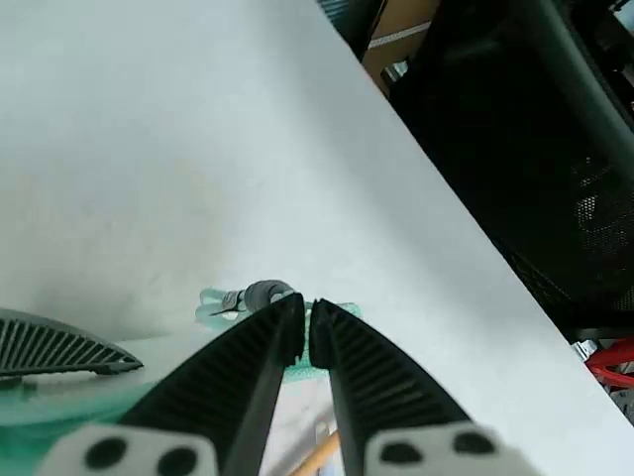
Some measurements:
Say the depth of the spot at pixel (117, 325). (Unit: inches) The spot at pixel (117, 325) sits 12.8 in from the camera.
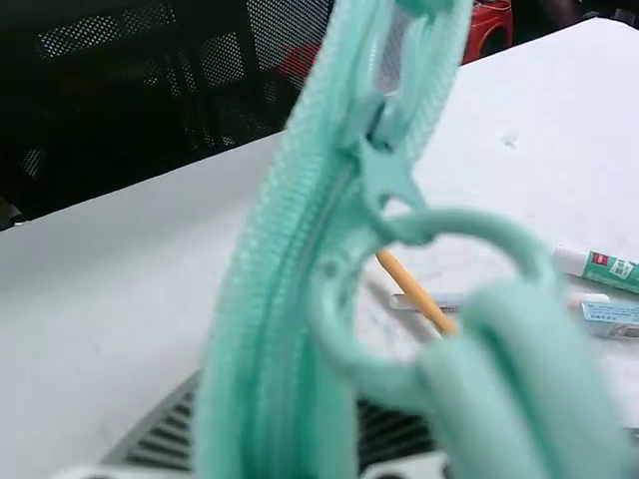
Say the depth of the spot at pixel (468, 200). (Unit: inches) The spot at pixel (468, 200) sits 14.5 in from the camera.
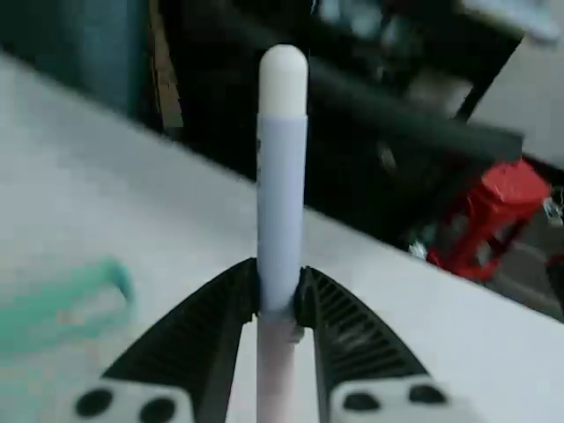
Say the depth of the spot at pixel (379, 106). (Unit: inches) The spot at pixel (379, 106) sits 16.0 in from the camera.
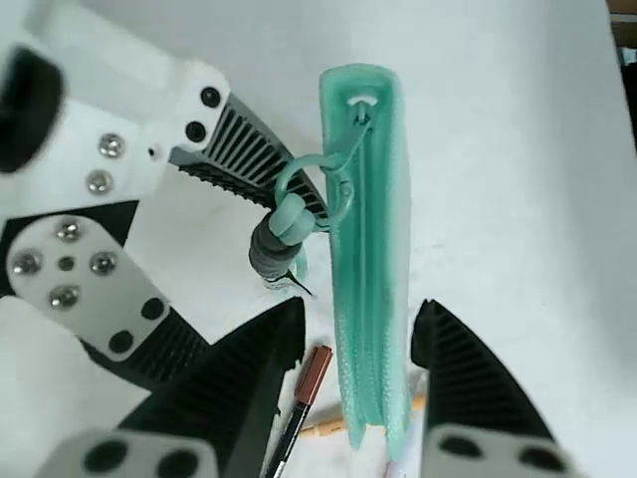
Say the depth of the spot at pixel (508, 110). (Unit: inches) The spot at pixel (508, 110) sits 15.5 in from the camera.
